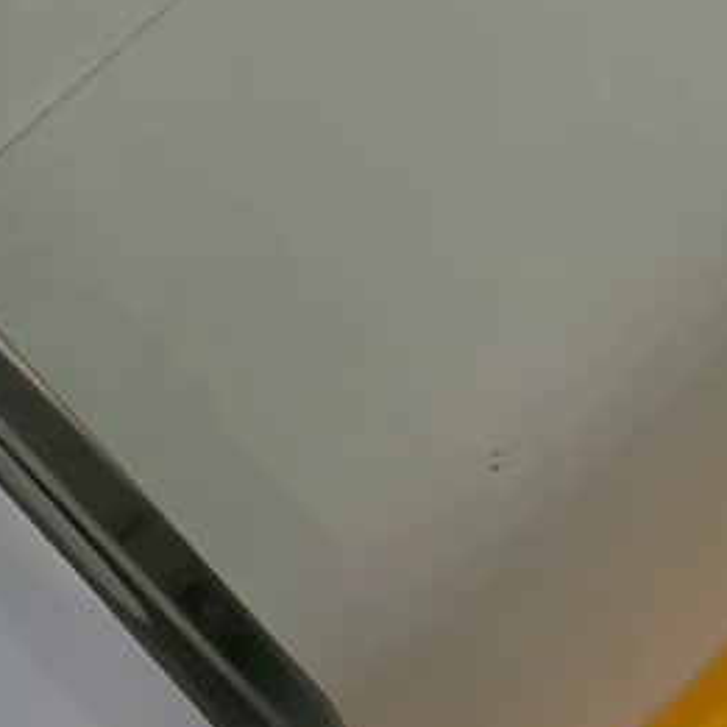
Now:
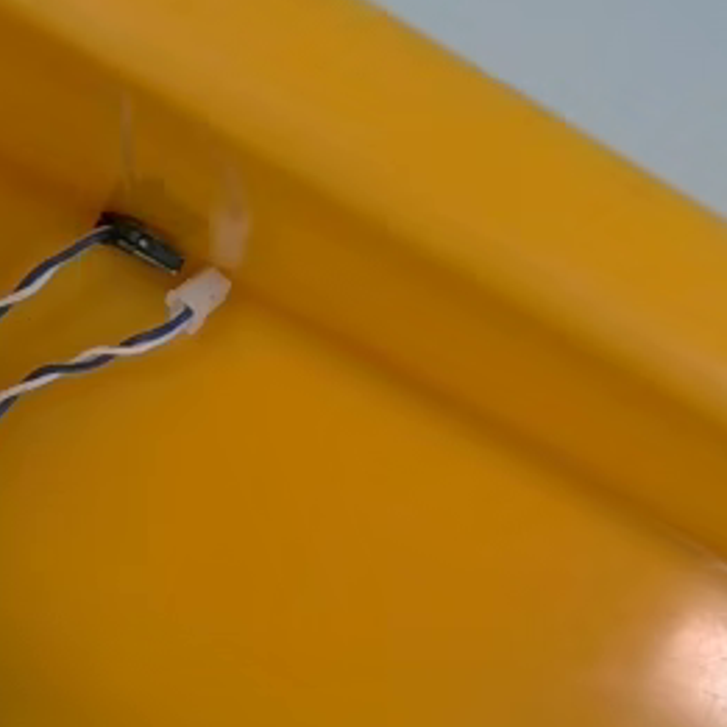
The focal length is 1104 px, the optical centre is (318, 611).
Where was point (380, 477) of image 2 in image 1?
out of view
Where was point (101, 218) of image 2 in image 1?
out of view
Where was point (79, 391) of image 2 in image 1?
out of view
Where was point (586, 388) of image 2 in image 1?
out of view
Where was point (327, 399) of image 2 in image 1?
out of view
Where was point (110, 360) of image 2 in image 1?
out of view
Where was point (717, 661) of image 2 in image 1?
out of view
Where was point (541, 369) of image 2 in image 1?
out of view
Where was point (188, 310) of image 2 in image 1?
out of view
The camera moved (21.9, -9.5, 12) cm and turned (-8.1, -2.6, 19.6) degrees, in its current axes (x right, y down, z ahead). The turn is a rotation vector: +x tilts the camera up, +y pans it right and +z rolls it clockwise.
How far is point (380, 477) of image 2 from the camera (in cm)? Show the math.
Same point in image 1: out of view, so can't triangulate
Depth by eye ≈ 16.3 cm
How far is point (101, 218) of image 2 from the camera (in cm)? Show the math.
Same point in image 1: out of view, so can't triangulate
Depth by eye ≈ 15.1 cm
